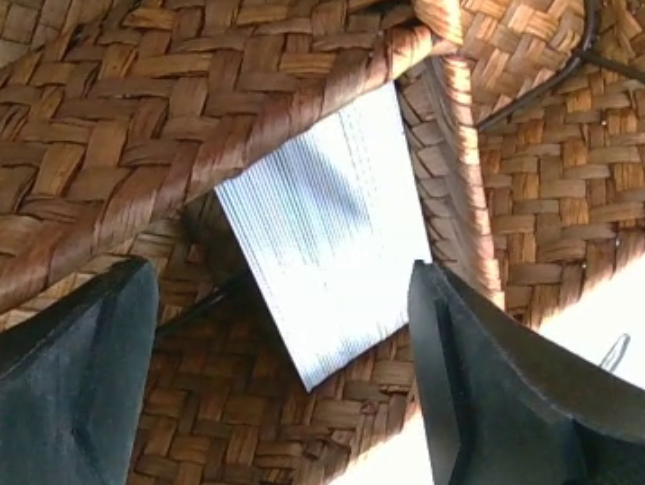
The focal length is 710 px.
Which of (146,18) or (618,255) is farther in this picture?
(618,255)

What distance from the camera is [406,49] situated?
10.9cm

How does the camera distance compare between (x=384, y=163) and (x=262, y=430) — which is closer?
(x=384, y=163)

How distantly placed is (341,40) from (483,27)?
0.12 meters

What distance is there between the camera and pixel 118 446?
130 millimetres

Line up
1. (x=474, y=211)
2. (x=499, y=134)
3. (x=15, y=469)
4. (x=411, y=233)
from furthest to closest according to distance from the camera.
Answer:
(x=499, y=134), (x=411, y=233), (x=474, y=211), (x=15, y=469)

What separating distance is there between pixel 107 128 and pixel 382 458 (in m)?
0.25

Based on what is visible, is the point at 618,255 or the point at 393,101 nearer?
the point at 393,101

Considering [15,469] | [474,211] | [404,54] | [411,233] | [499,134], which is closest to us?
[15,469]

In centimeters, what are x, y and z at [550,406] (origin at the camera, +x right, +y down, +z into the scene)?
(2.4, 1.7, 7.7)

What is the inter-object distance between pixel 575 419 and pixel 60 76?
0.12 m

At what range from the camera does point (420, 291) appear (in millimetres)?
145

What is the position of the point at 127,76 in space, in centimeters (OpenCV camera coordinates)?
(-3.8, -3.2, 13.4)

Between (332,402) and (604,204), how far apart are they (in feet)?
0.31

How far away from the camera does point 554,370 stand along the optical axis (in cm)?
9.1

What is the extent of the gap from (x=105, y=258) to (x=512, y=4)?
0.15m

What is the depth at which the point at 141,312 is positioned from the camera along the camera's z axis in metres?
0.14

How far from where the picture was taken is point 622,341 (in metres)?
0.40

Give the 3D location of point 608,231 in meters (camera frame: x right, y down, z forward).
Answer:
(0.079, -0.003, 0.196)

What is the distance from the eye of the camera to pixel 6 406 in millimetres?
83

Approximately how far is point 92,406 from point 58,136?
0.05m

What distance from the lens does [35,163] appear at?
12.2 centimetres

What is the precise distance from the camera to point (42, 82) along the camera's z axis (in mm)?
142
